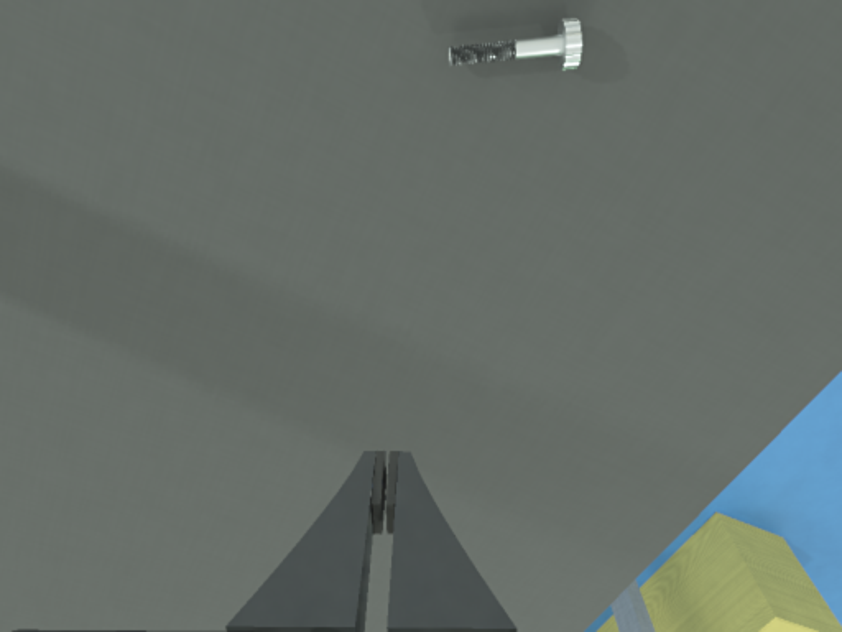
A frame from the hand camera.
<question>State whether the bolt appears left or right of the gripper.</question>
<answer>right</answer>
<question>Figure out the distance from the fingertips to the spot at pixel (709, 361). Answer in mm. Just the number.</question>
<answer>344</answer>
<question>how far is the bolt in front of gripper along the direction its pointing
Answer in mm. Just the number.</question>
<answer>223</answer>
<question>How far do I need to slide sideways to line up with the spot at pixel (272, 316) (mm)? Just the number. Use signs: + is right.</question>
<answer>-92</answer>
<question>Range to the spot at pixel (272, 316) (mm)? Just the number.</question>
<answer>400</answer>
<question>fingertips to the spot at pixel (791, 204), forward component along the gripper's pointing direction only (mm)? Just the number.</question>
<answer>243</answer>
